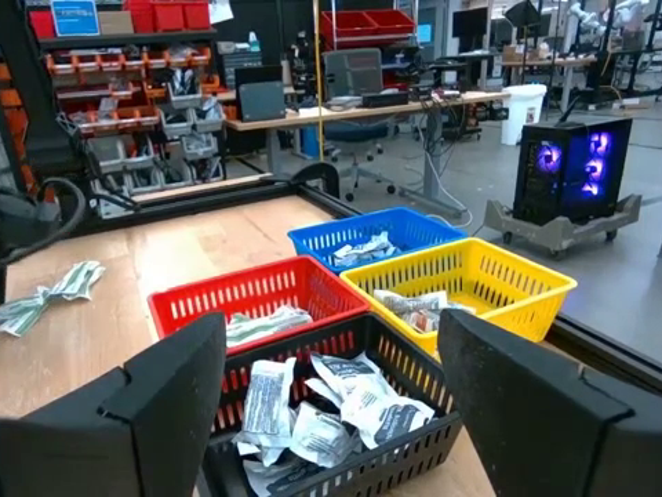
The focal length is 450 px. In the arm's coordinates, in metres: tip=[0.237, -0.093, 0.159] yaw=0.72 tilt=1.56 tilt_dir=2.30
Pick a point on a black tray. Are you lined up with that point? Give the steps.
Black tray: at (385, 467)
Going straight down, the gripper lands: below the image
Error right in the image ≈ 0.030 m
Error up in the image ≈ 0.086 m
Image right, in the arm's axes = (cos(yaw), sin(yaw)) = (cos(0.72), sin(0.72)) = (0.752, 0.659)
Image up, in the arm's axes = (-sin(yaw), cos(yaw)) = (-0.659, 0.752)
Move = error right × image right + error up × image up = 0.030 × (0.752, 0.659) + 0.086 × (-0.659, 0.752) = (-0.034, 0.084) m
New position = tip + move = (0.237, -0.093) + (-0.034, 0.084) = (0.203, -0.009) m
Length of the move = √((-0.034)² + 0.084²) = 0.091 m
Lined up (within 0.02 m)? 0.091 ≥ 0.02, so no
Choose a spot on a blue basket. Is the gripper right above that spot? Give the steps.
Blue basket: at (415, 232)
Going straight down, the gripper lands: below the image
Error right in the image ≈ 0.122 m
Error up in the image ≈ 0.382 m
Image right, in the arm's axes = (cos(yaw), sin(yaw)) = (cos(0.72), sin(0.72)) = (0.752, 0.659)
Image up, in the arm's axes = (-sin(yaw), cos(yaw)) = (-0.659, 0.752)
Move = error right × image right + error up × image up = 0.122 × (0.752, 0.659) + 0.382 × (-0.659, 0.752) = (-0.160, 0.368) m
New position = tip + move = (0.237, -0.093) + (-0.160, 0.368) = (0.077, 0.275) m
Length of the move = √((-0.160)² + 0.368²) = 0.401 m
Lined up (within 0.02 m)? 0.401 ≥ 0.02, so no
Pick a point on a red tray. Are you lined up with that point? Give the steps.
Red tray: at (293, 282)
Going straight down, the gripper lands: below the image
Error right in the image ≈ -0.017 m
Error up in the image ≈ 0.289 m
Image right, in the arm's axes = (cos(yaw), sin(yaw)) = (cos(0.72), sin(0.72)) = (0.752, 0.659)
Image up, in the arm's axes = (-sin(yaw), cos(yaw)) = (-0.659, 0.752)
Move = error right × image right + error up × image up = -0.017 × (0.752, 0.659) + 0.289 × (-0.659, 0.752) = (-0.203, 0.206) m
New position = tip + move = (0.237, -0.093) + (-0.203, 0.206) = (0.034, 0.113) m
Length of the move = √((-0.203)² + 0.206²) = 0.289 m
Lined up (within 0.02 m)? 0.289 ≥ 0.02, so no
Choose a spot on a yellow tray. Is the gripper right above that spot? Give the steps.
Yellow tray: at (513, 290)
Going straight down, the gripper lands: below the image
Error right in the image ≈ 0.175 m
Error up in the image ≈ 0.256 m
Image right, in the arm's axes = (cos(yaw), sin(yaw)) = (cos(0.72), sin(0.72)) = (0.752, 0.659)
Image up, in the arm's axes = (-sin(yaw), cos(yaw)) = (-0.659, 0.752)
Move = error right × image right + error up × image up = 0.175 × (0.752, 0.659) + 0.256 × (-0.659, 0.752) = (-0.037, 0.308) m
New position = tip + move = (0.237, -0.093) + (-0.037, 0.308) = (0.200, 0.215) m
Length of the move = √((-0.037)² + 0.308²) = 0.310 m
Lined up (within 0.02 m)? 0.310 ≥ 0.02, so no
